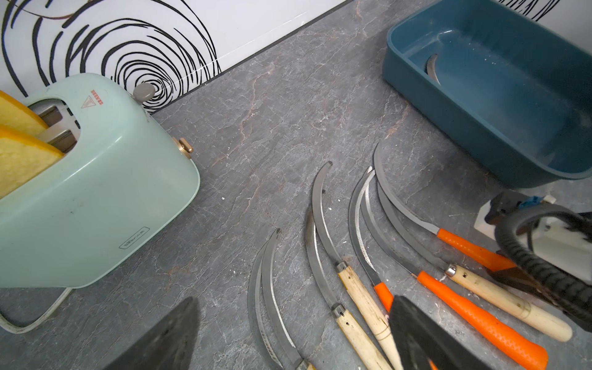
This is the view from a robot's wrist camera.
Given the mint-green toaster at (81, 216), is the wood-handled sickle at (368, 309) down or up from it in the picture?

down

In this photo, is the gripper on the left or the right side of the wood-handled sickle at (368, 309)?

left

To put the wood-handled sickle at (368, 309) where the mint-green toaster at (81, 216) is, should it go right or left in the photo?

left

